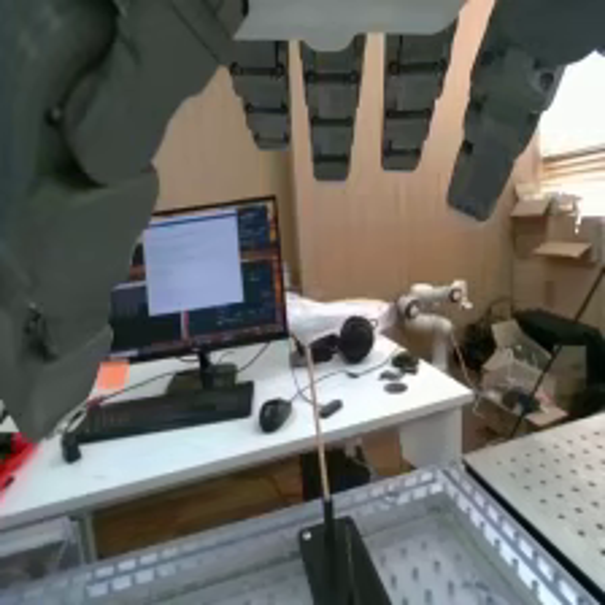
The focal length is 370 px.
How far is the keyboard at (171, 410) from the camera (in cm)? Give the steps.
Real size ~ 43.3 cm
Edge pixels: (75, 426), (252, 398)
Size in the image = sqrt((252 - 75)**2 + (426 - 398)**2) = 179 px
Distance from the camera = focal length * real size / size in the image = 370 * 43.3 / 179 = 89.5 cm
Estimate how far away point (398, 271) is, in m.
2.833
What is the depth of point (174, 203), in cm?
257.5
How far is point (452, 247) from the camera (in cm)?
295.6
